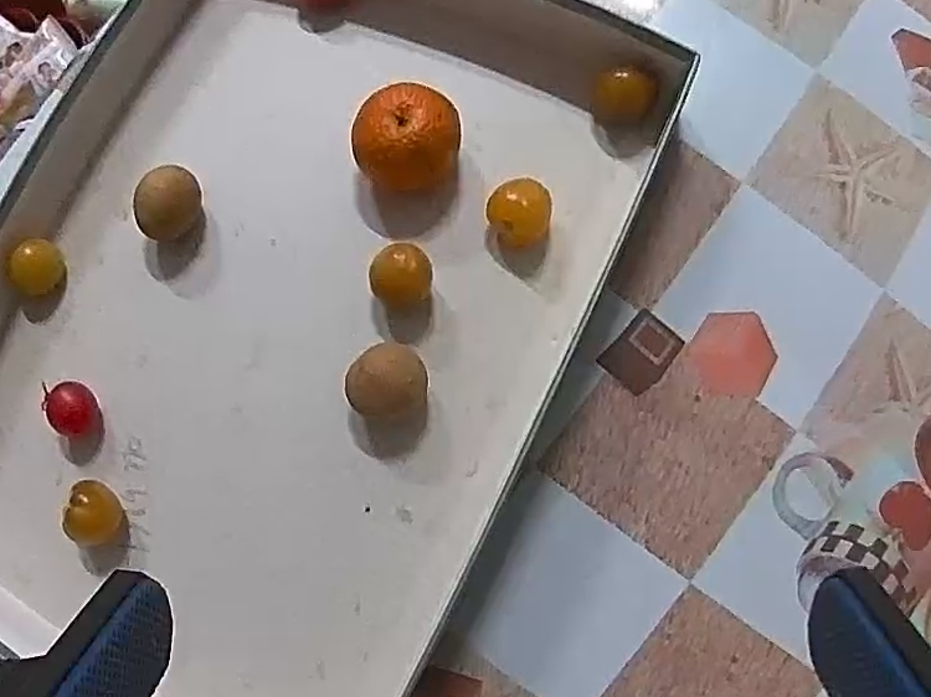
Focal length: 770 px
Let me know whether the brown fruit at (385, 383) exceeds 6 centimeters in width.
No.
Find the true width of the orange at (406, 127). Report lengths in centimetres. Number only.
3.6
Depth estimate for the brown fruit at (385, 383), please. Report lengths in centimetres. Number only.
23.1
